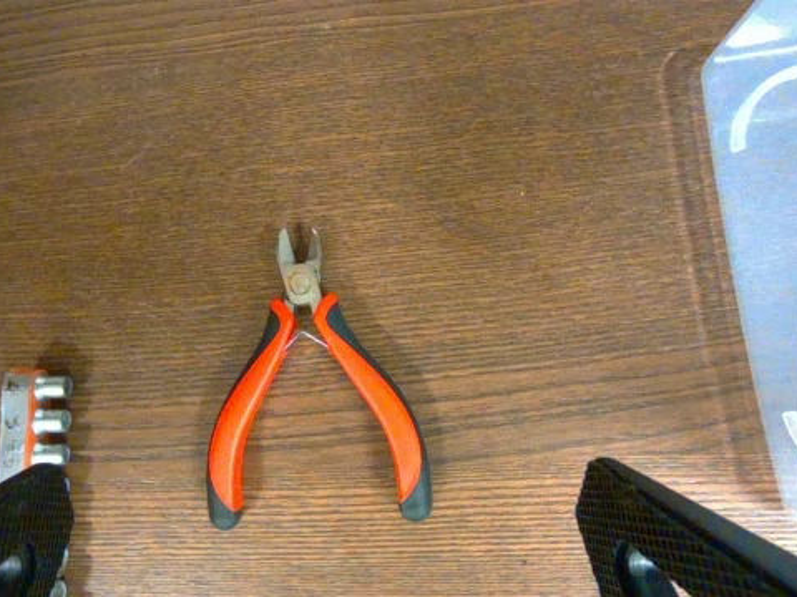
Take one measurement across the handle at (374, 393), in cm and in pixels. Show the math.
Physical size ≈ 8.0 cm
Endpoints: (329, 293), (429, 512)
Size in pixels = √((429 - 329)² + (512 - 293)²) = 241 px
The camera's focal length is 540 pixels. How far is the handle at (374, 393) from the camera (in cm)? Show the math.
Distance from the camera = focal length × physical size / size in pixels = 540 × 8.0 / 241 = 17.9 cm
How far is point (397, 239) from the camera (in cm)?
20.1
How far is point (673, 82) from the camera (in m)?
0.195
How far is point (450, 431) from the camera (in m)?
0.189
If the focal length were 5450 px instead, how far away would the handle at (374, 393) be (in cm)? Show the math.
Distance from the camera = focal length × physical size / size in pixels = 5450 × 8.0 / 241 = 180.9 cm
